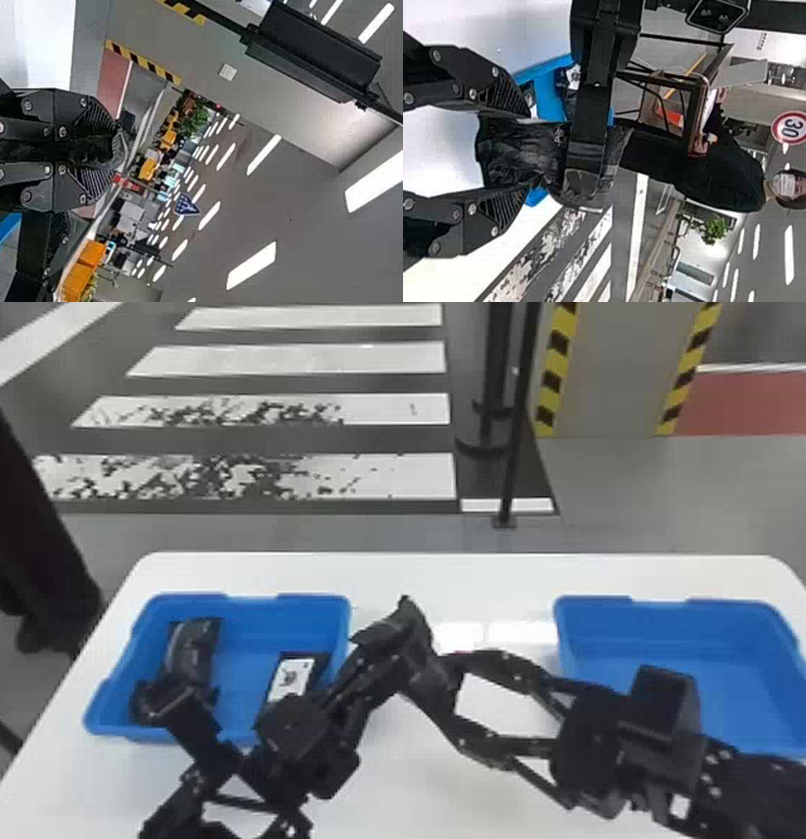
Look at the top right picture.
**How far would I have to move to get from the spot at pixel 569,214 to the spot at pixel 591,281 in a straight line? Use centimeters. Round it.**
Roughly 149 centimeters.

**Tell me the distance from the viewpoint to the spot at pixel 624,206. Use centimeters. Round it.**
The spot at pixel 624,206 sits about 400 centimeters away.

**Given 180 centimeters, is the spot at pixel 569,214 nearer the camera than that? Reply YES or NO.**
NO

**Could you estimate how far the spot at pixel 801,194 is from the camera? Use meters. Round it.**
Maybe 1.31 meters.

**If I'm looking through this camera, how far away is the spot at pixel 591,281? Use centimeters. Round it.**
351 centimeters from the camera.

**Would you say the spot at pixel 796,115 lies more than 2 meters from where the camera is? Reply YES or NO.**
YES

